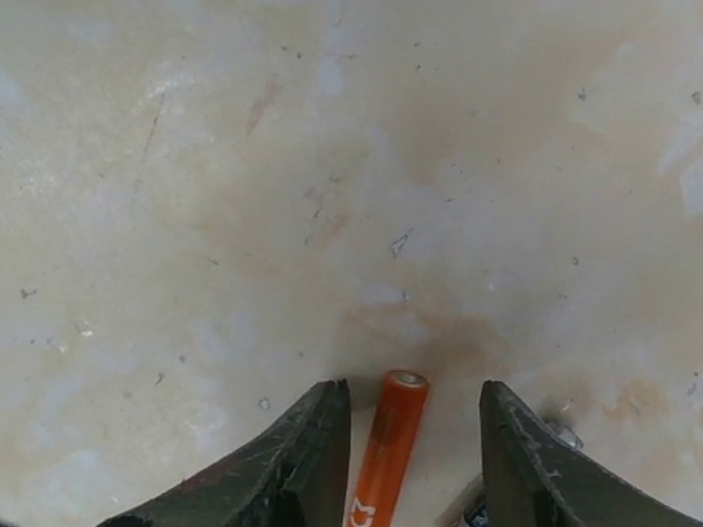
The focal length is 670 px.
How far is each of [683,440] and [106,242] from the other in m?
0.14

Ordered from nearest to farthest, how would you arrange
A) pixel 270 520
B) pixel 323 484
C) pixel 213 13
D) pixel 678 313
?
pixel 270 520 → pixel 323 484 → pixel 213 13 → pixel 678 313

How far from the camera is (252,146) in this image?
0.14 meters

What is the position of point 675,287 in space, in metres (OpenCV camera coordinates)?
(0.076, 0.006, 0.150)

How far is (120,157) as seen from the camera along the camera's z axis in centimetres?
13.6

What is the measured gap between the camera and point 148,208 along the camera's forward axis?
0.14 m

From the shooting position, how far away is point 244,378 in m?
0.15

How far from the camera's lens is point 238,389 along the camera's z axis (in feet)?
0.49

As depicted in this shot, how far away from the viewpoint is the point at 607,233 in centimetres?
14.5

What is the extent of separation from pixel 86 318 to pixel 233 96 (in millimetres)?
55

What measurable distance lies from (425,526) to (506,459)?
0.07 meters

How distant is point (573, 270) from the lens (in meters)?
0.15

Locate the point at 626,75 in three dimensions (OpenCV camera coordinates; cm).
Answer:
(5.7, -3.9, 13.7)

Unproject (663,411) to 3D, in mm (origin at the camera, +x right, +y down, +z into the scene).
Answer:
(78, 37, 158)

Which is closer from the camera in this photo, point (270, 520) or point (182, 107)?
point (270, 520)

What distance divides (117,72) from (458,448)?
0.355ft

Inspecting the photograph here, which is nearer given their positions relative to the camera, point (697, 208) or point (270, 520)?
point (270, 520)

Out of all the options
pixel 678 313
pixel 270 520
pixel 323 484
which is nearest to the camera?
pixel 270 520

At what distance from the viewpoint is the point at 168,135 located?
135mm

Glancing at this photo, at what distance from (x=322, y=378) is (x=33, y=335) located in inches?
2.35

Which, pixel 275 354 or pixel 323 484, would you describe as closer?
pixel 323 484

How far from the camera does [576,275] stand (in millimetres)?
147

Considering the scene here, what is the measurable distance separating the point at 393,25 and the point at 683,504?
0.459ft
